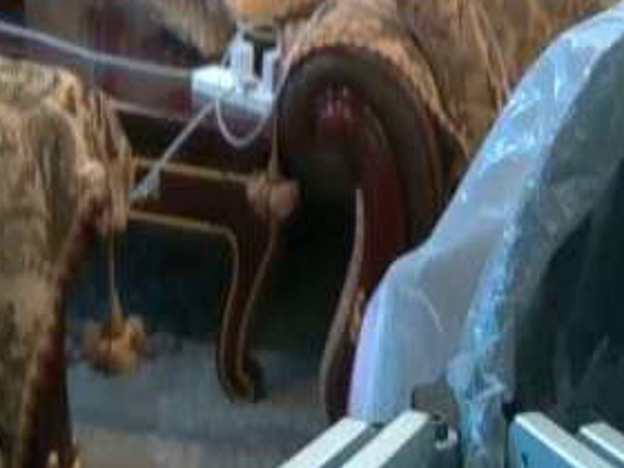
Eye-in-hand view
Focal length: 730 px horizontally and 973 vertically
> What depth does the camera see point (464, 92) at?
139 cm
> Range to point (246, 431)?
158 cm
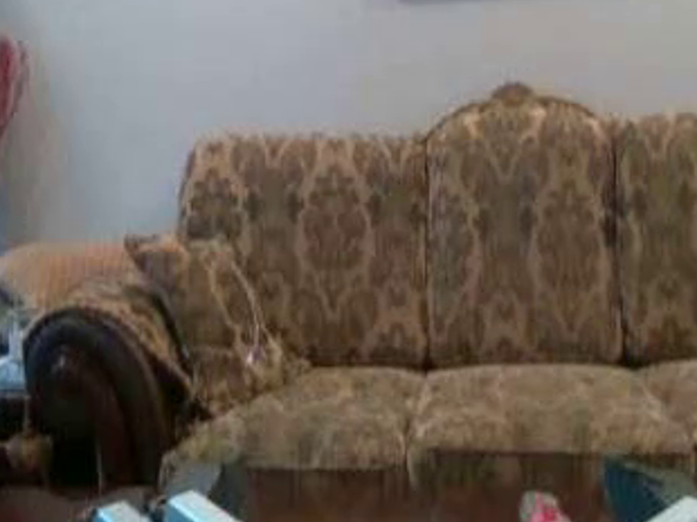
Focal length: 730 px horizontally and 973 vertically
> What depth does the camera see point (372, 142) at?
216 cm
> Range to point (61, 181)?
258 cm
